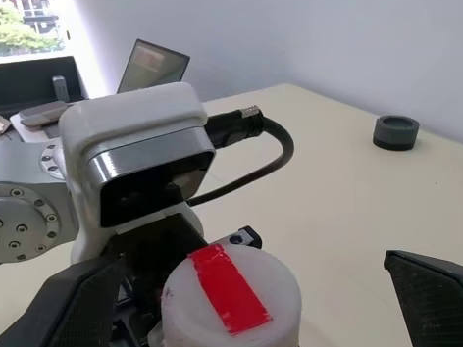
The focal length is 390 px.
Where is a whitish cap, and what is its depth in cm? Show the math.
Location: (231, 303)
Opposite edges: (163, 323), (299, 323)
Apparent span = 299 - 163 = 136 px
Actual span: about 3.9 cm
Depth = focal length * actual span / apparent span = 390 * 3.9 / 136 = 11.2 cm
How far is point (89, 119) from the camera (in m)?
0.124
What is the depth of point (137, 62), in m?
1.174
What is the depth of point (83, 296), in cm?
7.6
